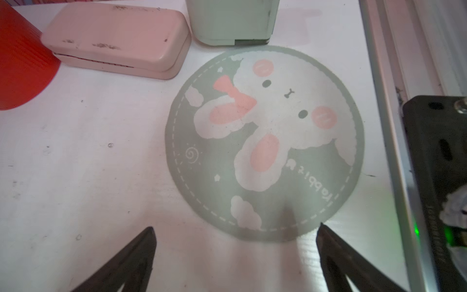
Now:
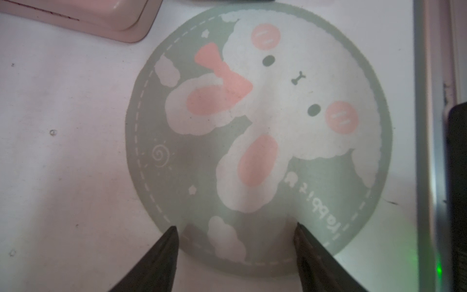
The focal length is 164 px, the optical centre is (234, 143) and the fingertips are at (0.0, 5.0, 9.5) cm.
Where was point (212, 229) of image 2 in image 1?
[234, 206]
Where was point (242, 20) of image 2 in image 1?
[245, 58]
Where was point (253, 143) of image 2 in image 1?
[260, 141]
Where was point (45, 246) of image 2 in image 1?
[104, 230]
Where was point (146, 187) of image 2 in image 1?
[182, 179]
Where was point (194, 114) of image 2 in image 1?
[215, 123]
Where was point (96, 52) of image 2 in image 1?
[142, 87]
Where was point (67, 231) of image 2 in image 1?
[121, 217]
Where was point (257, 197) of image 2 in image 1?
[267, 179]
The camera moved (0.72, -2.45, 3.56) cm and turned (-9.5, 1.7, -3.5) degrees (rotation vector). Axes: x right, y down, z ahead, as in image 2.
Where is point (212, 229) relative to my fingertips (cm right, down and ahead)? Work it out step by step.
In image 1: (234, 206)
Lens distortion: small
With the camera's turn undone = (234, 206) rotated by (9.5, -1.7, 3.5) degrees = (226, 176)
Disparity in y = 176 - 229 = -53 px
Pixels from centre = 176 - 143 = 33 px
Depth = (focal length * move down - pixels from centre * move ahead) / disparity = (164 * (-2.45) - 33 * 3.56) / (-53) = (-401.8 - 117.48) / (-53) = -519.28 / (-53) = 9.8 cm
Right of the camera ~ -1.3 cm
Down from the camera ~ 4.8 cm
Offset = (right, down, depth) - fingertips = (-1.3, 4.8, 9.8) - (0.0, 5.0, 9.5) = (-1.3, -0.2, 0.3) cm
Would closing now pinch that exact spot? yes
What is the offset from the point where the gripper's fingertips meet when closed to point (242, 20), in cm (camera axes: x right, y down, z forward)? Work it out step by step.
In image 1: (245, 58)
Lens distortion: small
With the camera's turn undone = (245, 58) rotated by (9.5, -1.7, 3.5) degrees = (248, 21)
Disparity in x = 248 - 242 = 6 px, too small to triangulate
Depth by eye ~ 12.3 cm
Right of the camera ~ 0.6 cm
Down from the camera ~ -8.7 cm
Offset = (right, down, depth) - fingertips = (0.6, -8.7, 12.3) - (0.0, 5.0, 9.5) = (0.6, -13.7, 2.8) cm
Would closing now pinch that exact spot? no
